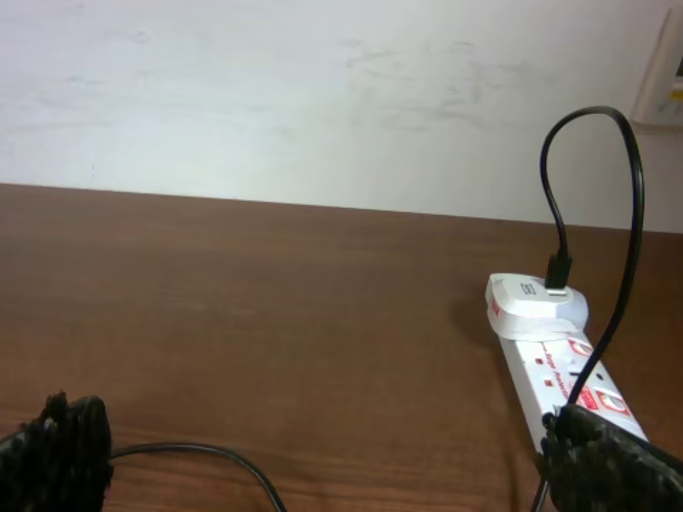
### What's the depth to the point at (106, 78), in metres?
0.562 m

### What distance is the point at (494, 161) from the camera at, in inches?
23.2 in

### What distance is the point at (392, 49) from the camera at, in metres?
0.531 m

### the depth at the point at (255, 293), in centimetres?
44.0 cm

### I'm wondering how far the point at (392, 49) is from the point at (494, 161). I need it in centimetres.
18.9 cm

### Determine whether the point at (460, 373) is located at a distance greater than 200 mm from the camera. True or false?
true

